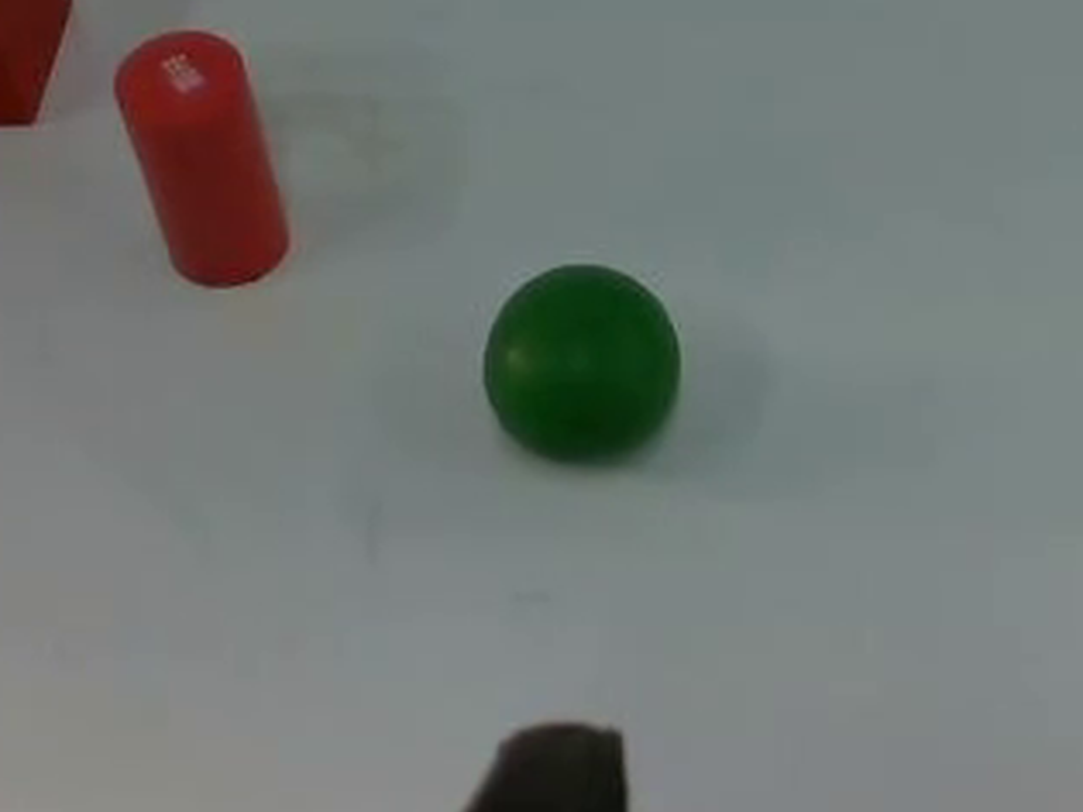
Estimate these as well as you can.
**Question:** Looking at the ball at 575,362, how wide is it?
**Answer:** 4.3 centimeters

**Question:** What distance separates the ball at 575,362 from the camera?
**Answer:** 45.6 centimeters

